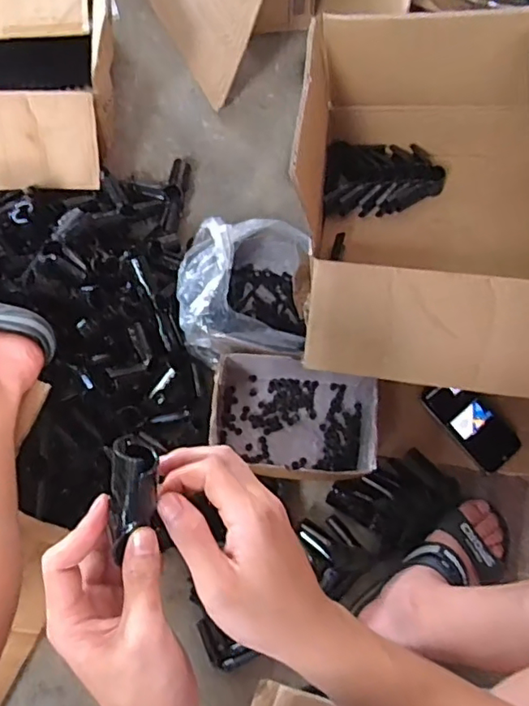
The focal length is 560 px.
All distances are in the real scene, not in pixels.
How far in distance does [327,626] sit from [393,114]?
74.5 centimetres

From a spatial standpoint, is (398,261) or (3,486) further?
(398,261)

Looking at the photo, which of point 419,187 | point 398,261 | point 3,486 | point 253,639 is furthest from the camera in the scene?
point 398,261

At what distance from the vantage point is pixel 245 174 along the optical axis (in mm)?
945

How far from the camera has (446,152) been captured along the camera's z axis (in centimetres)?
82.3

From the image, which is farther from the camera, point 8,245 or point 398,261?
point 398,261

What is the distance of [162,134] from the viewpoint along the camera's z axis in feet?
3.207

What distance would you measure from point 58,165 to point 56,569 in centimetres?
68.4

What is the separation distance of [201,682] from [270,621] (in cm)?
44.3

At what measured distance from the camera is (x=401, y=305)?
0.682 m

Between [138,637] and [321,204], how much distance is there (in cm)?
66.8

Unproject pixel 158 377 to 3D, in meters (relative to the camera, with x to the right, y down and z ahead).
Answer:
(-0.138, 0.032, 0.734)

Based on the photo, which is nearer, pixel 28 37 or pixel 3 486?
pixel 3 486

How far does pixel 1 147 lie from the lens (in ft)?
2.715

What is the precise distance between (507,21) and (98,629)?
758 mm

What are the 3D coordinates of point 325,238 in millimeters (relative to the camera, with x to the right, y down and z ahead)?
(90, -168, 832)

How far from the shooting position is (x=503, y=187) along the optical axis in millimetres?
761

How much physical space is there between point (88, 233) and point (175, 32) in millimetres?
505

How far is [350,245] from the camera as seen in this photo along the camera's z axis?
82.7 centimetres

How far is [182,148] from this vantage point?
3.168 ft

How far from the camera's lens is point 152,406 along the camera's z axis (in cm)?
73.5

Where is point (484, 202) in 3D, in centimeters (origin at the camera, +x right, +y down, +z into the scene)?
(30.6, -20.9, 78.4)

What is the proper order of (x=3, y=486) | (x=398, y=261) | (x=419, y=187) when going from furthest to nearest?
(x=398, y=261)
(x=419, y=187)
(x=3, y=486)
